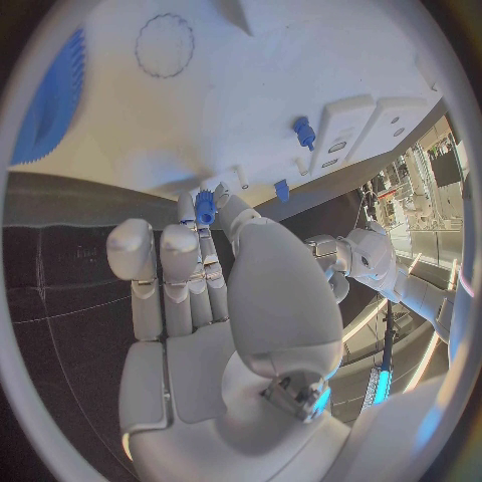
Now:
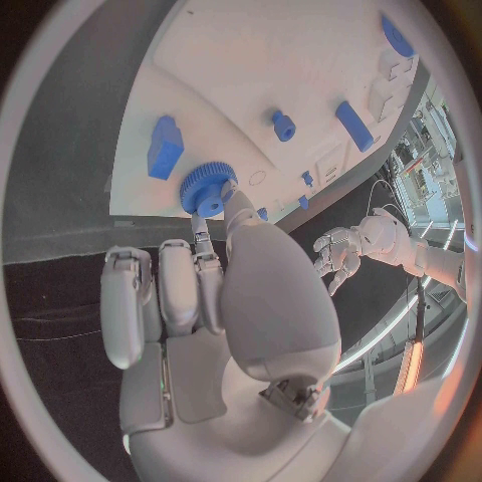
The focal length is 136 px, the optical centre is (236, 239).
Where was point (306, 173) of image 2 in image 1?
[305, 120]
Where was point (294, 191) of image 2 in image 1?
[272, 161]
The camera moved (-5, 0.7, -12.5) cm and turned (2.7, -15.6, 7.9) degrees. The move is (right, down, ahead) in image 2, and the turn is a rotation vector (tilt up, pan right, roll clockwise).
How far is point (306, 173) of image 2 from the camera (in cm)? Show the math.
Match in image 1: (305, 120)
Lens distortion: too large to triangulate
Depth ~ 19.7 cm
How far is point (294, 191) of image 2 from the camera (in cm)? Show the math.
Match in image 1: (272, 161)
Lens distortion: too large to triangulate
Depth ~ 25.5 cm
